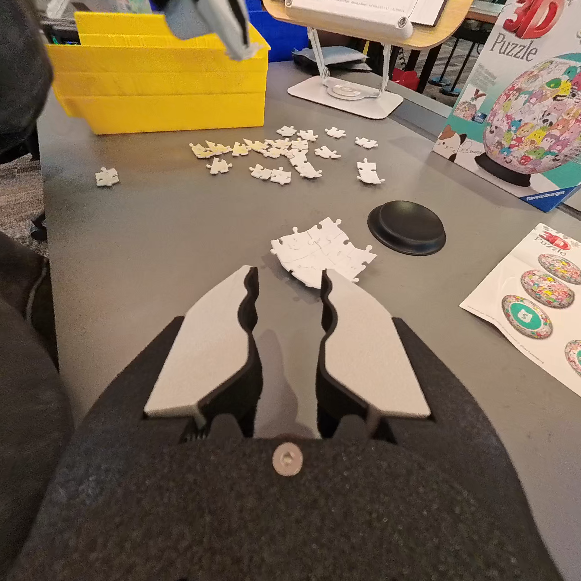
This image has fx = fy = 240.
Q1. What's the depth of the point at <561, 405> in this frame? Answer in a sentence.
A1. The picture puts the point at <561, 405> at a depth of 18.3 centimeters.

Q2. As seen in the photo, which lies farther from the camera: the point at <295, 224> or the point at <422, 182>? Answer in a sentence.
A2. Of the two, the point at <295, 224> and the point at <422, 182>, the farther is the point at <422, 182>.

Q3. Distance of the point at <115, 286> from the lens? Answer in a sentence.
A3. Looking through the camera, the point at <115, 286> is about 22.1 centimeters away.

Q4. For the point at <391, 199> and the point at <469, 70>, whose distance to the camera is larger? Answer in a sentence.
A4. Of the point at <391, 199> and the point at <469, 70>, the one with the larger depth is the point at <469, 70>.

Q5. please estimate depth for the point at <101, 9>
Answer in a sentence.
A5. From where the picture was taken, the point at <101, 9> is about 86.3 centimeters away.

